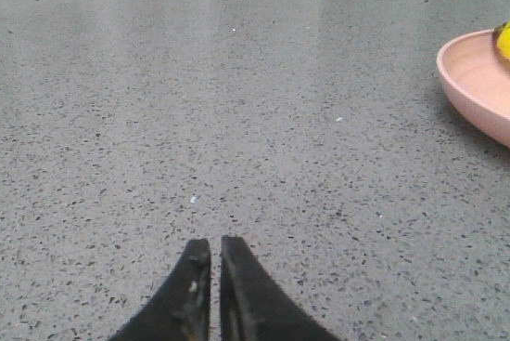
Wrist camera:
Along the gripper's own axes, the plate at (474, 73) is offset from the fingertips by 7.3 inches right, 0.7 inches up and 8.8 inches forward.
